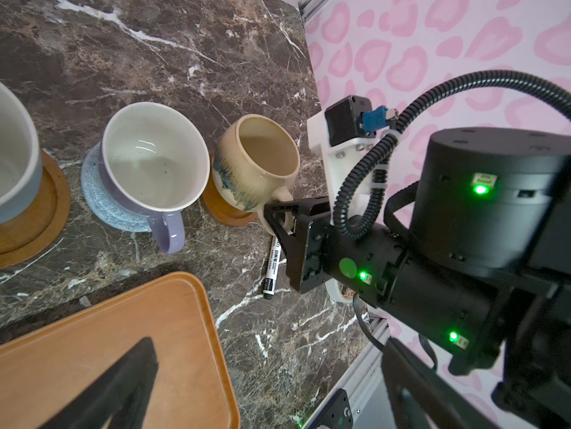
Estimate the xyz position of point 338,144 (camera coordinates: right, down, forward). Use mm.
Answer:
(41, -52, 195)

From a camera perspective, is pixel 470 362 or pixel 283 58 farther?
pixel 283 58

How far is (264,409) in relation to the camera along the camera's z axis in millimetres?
344

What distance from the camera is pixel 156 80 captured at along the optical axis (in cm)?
29.0

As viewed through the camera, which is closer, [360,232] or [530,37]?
[360,232]

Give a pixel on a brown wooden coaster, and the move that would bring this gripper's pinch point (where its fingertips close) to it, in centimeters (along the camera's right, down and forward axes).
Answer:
[221, 216], offset (-8.1, -4.8, 22.3)

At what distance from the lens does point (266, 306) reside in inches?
14.43

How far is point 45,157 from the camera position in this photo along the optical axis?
0.654 ft

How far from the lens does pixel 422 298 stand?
0.510 ft

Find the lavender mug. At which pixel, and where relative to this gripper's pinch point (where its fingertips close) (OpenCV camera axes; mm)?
(151,163), offset (-148, -105, 170)

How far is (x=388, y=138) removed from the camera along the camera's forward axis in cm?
16.1

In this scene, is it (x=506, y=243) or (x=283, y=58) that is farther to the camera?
(x=283, y=58)

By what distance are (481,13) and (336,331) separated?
1.831ft

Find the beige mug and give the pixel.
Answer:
(259,159)

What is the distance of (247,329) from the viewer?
33.9cm

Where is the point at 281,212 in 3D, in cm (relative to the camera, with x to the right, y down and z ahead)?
(-0.6, -0.2, 27.4)

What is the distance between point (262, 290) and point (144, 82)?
30.6cm

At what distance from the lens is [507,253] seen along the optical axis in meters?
0.120

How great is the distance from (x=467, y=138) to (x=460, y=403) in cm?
11.1

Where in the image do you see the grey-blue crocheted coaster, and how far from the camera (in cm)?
(100, 212), 22.8 cm

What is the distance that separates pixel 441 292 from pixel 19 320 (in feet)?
1.054
